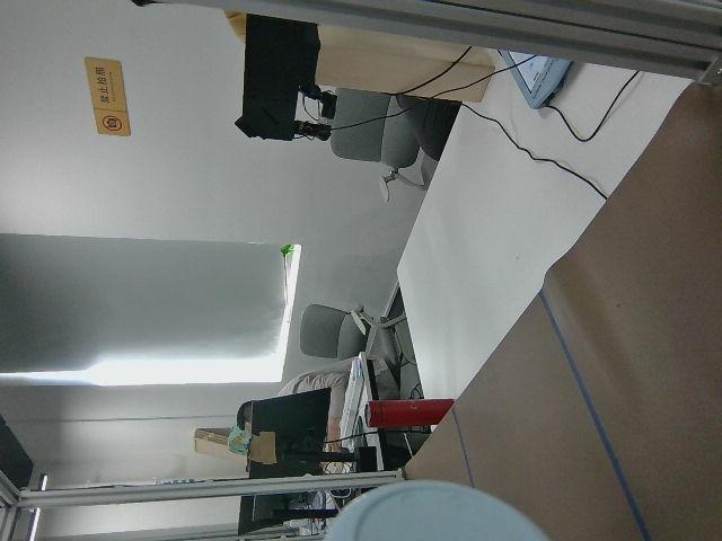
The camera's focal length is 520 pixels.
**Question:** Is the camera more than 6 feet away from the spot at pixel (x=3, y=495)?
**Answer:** No

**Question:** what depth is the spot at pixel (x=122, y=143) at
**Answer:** 8.7 feet

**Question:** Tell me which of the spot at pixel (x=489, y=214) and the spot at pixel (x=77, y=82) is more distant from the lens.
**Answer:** The spot at pixel (x=77, y=82)

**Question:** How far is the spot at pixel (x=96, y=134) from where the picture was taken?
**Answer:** 8.5 feet

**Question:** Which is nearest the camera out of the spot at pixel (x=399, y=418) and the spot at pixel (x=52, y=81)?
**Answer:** The spot at pixel (x=399, y=418)

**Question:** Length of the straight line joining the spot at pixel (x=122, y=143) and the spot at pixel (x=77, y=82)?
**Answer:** 1.2 feet

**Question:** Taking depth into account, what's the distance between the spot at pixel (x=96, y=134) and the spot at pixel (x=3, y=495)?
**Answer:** 6.5 feet

